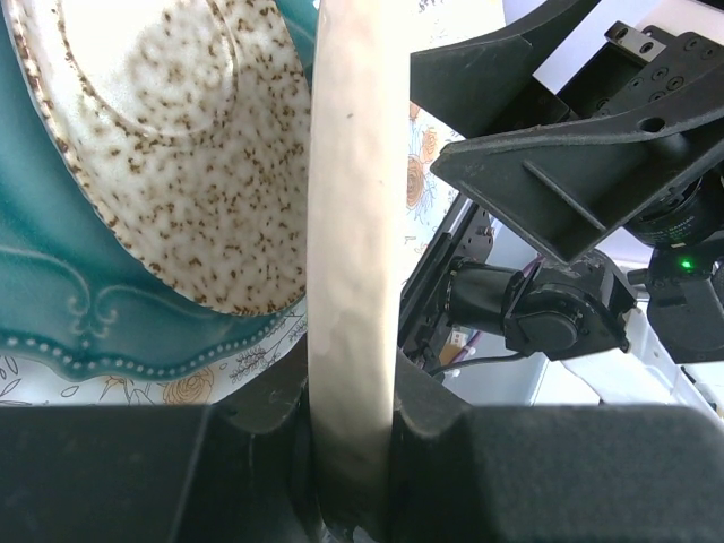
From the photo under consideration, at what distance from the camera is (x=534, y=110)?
24.6cm

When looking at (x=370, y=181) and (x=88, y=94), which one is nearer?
(x=370, y=181)

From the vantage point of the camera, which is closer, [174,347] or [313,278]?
[313,278]

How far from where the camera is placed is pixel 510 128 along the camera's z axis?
0.26m

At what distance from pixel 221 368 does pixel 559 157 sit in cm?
18.3

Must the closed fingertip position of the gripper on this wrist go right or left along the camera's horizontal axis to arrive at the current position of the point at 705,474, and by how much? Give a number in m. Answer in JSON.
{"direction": "right", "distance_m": 0.026}

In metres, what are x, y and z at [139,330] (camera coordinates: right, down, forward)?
(-0.080, 0.021, 0.165)

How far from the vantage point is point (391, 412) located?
0.252 ft

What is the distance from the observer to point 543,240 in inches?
8.03

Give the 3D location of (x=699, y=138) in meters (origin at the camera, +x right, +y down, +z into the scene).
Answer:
(0.133, -0.053, 0.169)

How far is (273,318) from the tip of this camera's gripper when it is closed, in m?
0.07

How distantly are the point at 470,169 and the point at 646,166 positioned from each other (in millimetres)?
74

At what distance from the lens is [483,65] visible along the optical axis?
237 millimetres

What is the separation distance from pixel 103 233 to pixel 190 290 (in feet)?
0.12

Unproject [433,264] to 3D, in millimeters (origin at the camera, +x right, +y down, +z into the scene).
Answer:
(74, -11, 406)

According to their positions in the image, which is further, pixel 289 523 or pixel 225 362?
pixel 225 362

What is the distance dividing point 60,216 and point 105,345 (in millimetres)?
46

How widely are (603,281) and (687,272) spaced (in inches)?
3.06

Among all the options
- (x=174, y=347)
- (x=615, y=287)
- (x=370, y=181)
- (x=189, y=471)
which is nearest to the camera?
(x=189, y=471)

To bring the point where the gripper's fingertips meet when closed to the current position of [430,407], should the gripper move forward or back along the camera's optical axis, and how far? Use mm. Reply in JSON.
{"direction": "back", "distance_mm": 73}

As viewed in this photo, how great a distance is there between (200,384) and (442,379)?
30.0cm

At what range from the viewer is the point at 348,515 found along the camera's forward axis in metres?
0.08

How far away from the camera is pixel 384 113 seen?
65mm

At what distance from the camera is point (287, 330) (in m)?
0.26

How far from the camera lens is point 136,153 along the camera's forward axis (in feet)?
0.50

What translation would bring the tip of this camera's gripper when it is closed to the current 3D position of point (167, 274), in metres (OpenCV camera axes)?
(-0.064, -0.018, 0.006)

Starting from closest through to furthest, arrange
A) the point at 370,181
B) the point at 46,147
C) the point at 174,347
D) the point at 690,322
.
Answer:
1. the point at 370,181
2. the point at 46,147
3. the point at 174,347
4. the point at 690,322
